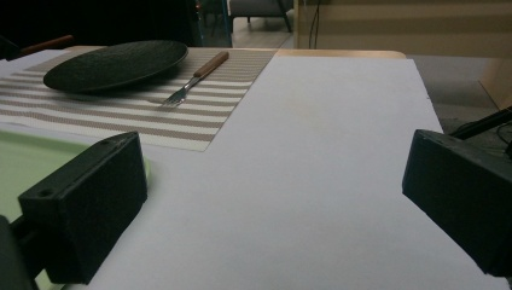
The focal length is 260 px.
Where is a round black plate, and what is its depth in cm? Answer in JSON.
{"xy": [116, 65], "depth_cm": 43.1}
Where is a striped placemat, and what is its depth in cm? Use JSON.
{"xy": [102, 115], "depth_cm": 31.3}
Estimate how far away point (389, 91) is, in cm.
30.1
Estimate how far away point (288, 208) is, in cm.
17.9
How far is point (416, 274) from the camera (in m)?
0.136
